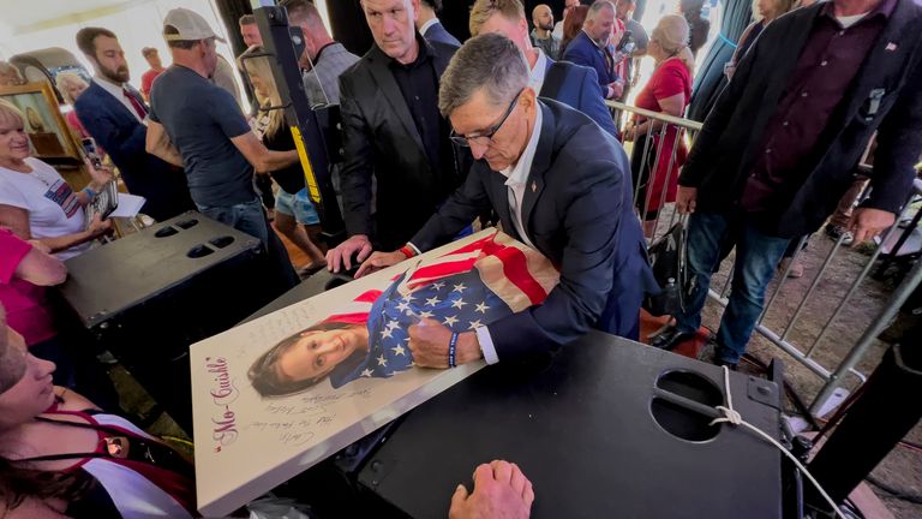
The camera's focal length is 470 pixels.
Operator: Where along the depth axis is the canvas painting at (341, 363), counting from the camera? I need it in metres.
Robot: 0.96 m
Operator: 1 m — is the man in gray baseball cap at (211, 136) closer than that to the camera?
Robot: no
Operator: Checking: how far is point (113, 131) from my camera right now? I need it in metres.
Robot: 2.55 m
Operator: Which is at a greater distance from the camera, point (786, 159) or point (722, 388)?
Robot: point (786, 159)
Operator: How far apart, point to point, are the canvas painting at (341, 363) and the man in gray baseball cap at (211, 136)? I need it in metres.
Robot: 1.63 m
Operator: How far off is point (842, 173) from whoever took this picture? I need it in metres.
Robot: 1.62 m
